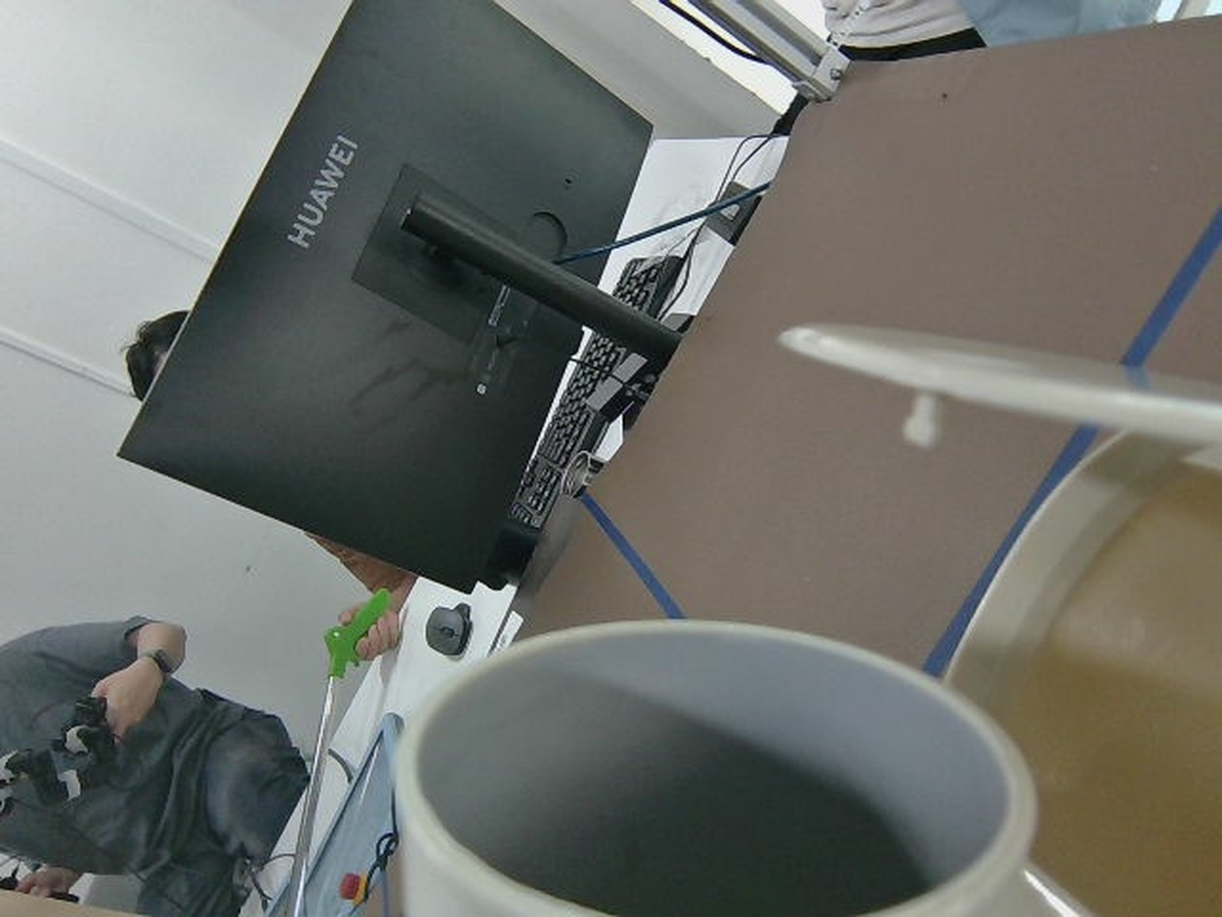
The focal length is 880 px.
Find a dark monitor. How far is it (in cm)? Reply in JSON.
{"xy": [354, 386], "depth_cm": 76.2}
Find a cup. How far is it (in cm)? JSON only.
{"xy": [652, 768], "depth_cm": 15.7}
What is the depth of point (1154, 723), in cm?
19.8
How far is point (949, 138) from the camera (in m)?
0.534
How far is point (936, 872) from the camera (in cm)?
13.4
